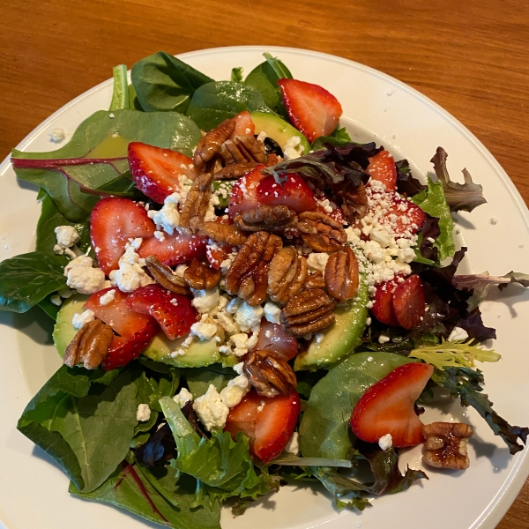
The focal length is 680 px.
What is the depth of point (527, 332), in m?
0.32
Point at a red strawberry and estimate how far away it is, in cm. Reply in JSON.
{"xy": [392, 406], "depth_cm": 30.3}
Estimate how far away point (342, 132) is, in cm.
37.5
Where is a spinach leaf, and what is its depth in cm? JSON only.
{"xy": [223, 103], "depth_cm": 37.2}
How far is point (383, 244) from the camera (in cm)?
32.3
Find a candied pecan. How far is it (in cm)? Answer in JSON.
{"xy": [252, 267], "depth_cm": 31.1}
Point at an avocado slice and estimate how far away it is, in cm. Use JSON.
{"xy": [338, 334], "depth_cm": 31.3}
